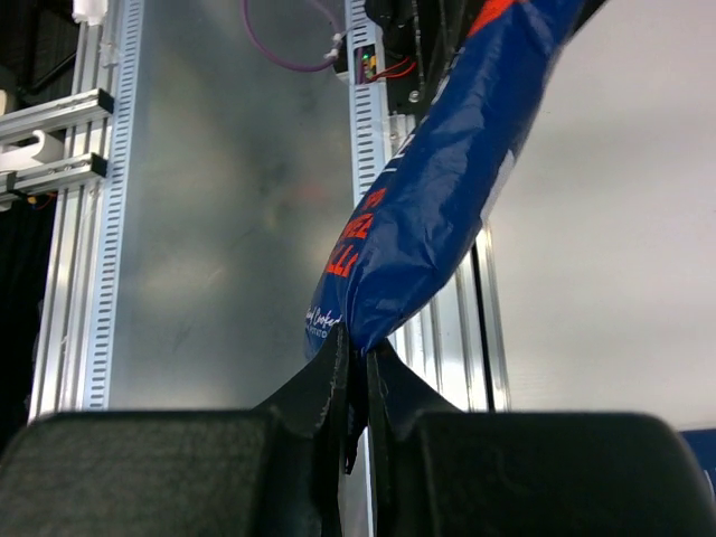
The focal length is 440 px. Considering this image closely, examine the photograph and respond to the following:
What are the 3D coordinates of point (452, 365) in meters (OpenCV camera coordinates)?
(0.094, 0.096, 0.458)

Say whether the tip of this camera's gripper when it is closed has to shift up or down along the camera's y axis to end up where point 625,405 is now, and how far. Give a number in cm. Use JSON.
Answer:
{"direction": "down", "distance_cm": 10.6}

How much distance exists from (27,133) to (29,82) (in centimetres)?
180.4

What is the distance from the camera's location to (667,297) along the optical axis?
42.1 cm

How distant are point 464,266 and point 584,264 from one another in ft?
0.395

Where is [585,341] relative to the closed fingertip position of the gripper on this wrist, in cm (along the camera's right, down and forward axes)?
(22.3, 4.8, 28.1)

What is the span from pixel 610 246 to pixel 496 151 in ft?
1.235

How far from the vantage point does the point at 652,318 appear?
42.0 centimetres

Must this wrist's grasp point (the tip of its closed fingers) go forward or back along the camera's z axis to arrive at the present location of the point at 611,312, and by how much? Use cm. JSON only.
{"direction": "forward", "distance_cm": 28.1}

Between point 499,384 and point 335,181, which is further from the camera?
point 335,181

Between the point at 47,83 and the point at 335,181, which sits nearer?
the point at 335,181

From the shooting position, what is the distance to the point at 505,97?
0.444ft

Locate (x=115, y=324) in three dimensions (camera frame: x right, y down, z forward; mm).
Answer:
(-328, 69, 579)

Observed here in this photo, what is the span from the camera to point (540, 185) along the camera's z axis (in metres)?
0.476

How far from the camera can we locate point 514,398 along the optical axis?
43.6 centimetres

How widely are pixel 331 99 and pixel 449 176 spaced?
0.483m

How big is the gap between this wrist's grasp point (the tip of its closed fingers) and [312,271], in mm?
377

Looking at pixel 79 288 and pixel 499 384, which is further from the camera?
pixel 79 288

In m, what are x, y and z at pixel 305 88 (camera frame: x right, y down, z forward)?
(-0.075, -0.246, 0.583)

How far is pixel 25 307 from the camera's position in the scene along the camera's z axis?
2.121 feet

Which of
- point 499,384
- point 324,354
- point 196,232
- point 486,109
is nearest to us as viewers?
point 324,354

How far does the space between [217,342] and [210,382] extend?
47 mm

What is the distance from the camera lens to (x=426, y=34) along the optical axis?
49.1 cm

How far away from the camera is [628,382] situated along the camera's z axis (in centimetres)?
41.3

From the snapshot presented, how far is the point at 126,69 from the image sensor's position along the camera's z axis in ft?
2.235

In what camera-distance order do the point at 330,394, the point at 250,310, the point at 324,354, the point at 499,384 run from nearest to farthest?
the point at 330,394, the point at 324,354, the point at 499,384, the point at 250,310

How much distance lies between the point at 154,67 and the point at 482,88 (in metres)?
0.689
